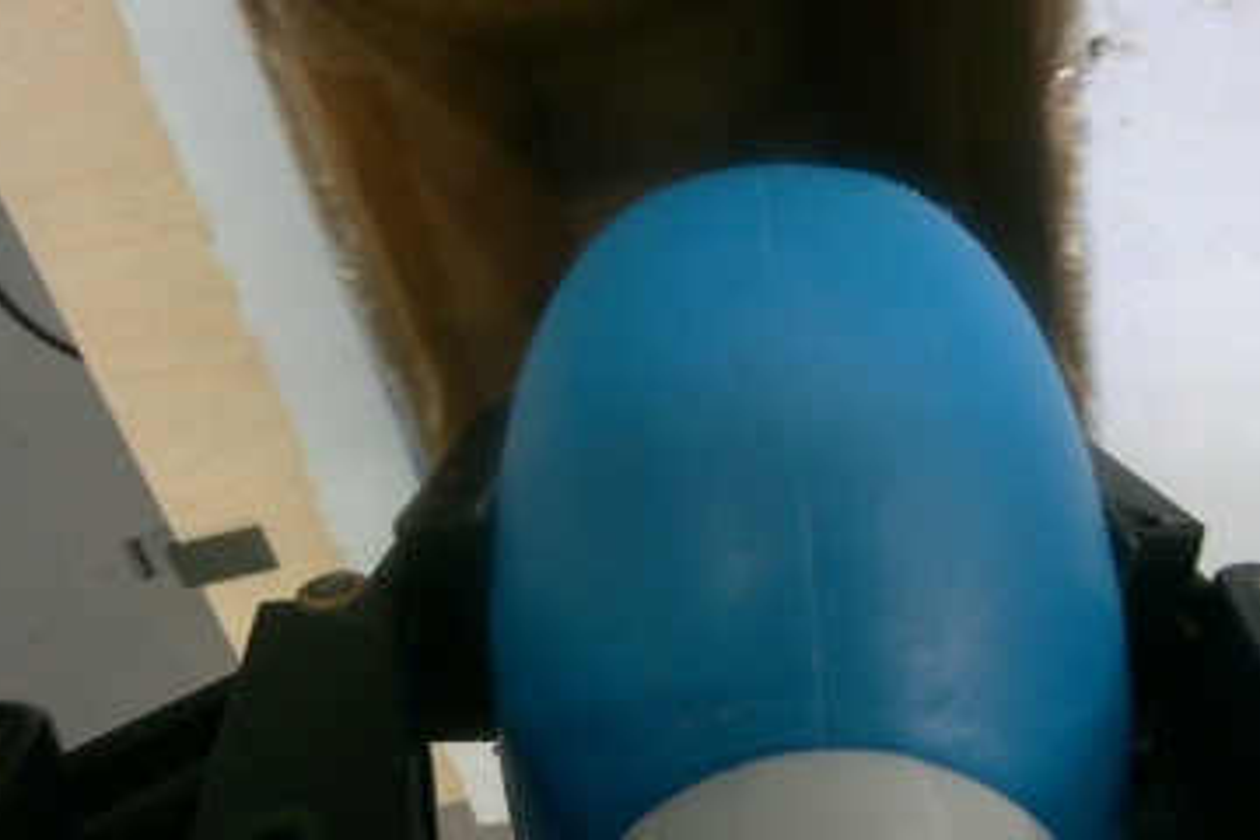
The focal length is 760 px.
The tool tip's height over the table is 17 cm.
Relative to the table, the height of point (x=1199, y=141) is 0 cm.
